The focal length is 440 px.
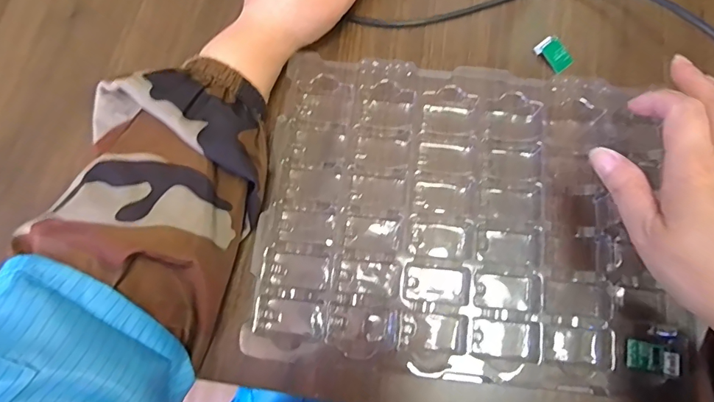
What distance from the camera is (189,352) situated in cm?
28.6

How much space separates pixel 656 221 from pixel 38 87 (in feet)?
1.392

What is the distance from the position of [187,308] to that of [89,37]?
232mm

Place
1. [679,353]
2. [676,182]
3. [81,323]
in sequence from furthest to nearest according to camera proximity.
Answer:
1. [679,353]
2. [81,323]
3. [676,182]

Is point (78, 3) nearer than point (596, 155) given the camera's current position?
No

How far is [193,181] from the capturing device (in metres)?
0.265

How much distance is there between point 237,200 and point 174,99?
70 millimetres

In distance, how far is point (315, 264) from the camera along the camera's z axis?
30.1cm

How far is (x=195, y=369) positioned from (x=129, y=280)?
0.076 meters

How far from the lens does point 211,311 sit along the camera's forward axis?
0.930ft

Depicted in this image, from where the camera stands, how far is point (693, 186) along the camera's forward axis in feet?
0.645

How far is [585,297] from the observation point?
28.7 centimetres

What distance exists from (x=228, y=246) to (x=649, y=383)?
0.280m

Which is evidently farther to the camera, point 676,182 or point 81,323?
point 81,323

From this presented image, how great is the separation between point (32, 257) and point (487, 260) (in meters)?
0.263

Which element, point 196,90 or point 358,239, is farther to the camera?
point 358,239

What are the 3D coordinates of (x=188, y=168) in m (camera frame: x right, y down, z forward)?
(-0.098, -0.019, 0.266)

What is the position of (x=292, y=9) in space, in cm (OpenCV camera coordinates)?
(-4.2, -12.8, 29.6)

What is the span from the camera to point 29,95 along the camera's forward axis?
0.350 metres

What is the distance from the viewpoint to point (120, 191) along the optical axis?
25.3 centimetres

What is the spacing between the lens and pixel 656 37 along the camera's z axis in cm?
31.7

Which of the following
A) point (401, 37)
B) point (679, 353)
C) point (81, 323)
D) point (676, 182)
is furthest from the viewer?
point (401, 37)

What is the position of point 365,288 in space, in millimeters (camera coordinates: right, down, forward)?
(6, 59, 295)
